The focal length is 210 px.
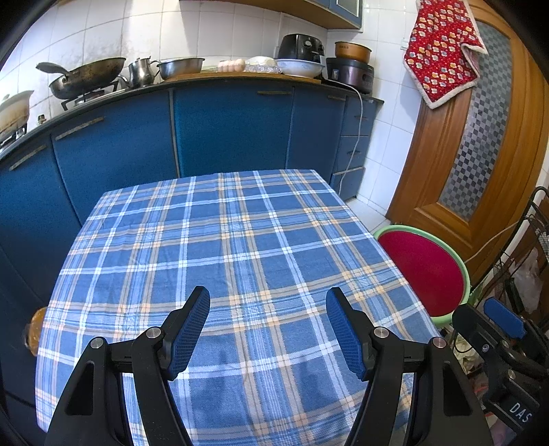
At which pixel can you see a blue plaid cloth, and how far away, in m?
(223, 247), 0.310 m

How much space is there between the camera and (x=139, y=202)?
391 millimetres

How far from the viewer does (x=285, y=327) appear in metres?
0.219

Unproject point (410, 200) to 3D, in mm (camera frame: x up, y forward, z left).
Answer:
(214, 1131, -901)

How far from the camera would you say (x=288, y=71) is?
0.686 metres

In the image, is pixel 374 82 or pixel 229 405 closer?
pixel 229 405

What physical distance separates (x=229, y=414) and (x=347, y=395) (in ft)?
0.385

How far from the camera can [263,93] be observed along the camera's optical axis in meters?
0.626

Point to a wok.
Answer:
(86, 75)

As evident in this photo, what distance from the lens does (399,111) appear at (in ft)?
3.233

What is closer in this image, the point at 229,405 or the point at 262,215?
the point at 229,405

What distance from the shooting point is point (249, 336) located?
20.8 centimetres

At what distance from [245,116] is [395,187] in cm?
113.5

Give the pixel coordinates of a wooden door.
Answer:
(480, 144)

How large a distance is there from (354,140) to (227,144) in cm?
83.7

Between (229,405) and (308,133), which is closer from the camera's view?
(229,405)

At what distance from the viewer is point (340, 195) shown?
136.9cm

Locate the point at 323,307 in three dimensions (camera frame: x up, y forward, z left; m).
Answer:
(-0.088, 0.239, -0.065)

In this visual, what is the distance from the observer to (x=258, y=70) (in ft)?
2.006

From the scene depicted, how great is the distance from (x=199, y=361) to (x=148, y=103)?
0.618 metres
